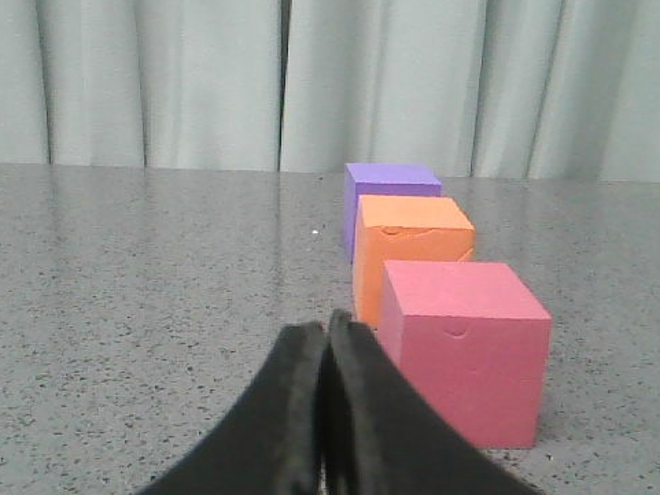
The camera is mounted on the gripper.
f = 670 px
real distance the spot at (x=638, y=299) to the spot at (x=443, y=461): 41.2 cm
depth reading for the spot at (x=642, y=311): 42.4 cm
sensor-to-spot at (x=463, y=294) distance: 28.5 cm
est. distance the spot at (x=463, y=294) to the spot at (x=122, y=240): 30.4 cm
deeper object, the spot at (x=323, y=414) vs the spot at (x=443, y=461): The spot at (x=323, y=414)
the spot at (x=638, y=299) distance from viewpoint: 44.2 cm
